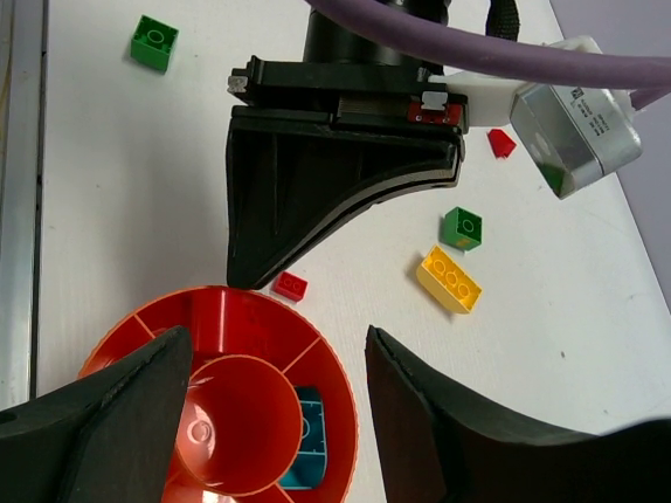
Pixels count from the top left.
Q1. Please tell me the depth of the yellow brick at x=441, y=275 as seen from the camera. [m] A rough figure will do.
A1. 0.42 m

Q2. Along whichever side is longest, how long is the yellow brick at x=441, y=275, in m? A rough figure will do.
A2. 0.06 m

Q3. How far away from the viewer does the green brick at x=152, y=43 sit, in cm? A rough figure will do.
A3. 38 cm

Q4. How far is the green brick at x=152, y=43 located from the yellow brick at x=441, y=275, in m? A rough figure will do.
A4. 0.32 m

